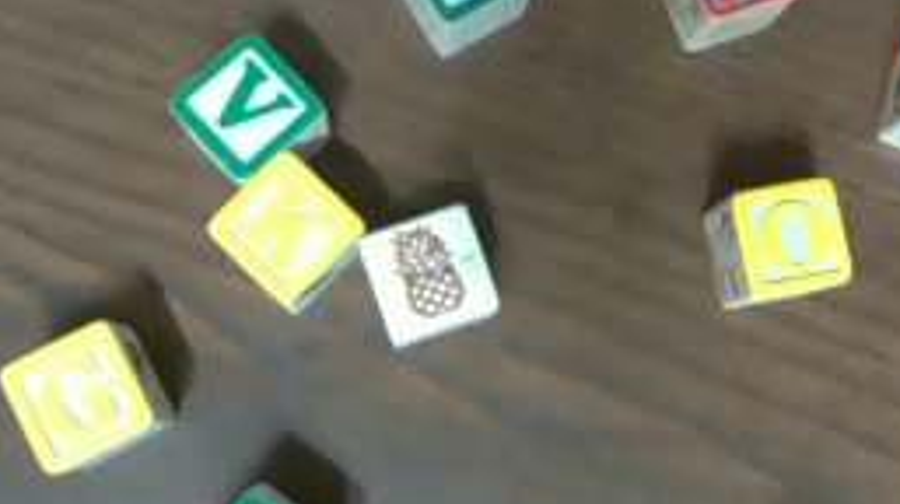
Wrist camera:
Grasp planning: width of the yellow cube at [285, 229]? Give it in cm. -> ~3.3 cm
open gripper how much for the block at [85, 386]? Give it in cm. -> ~3.5 cm
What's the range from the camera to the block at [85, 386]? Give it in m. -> ~0.287 m
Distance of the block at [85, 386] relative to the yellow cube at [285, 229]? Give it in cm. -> ~6.4 cm
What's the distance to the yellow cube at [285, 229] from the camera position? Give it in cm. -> ~29.7 cm
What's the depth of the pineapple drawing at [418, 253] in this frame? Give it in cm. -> ~29.9 cm
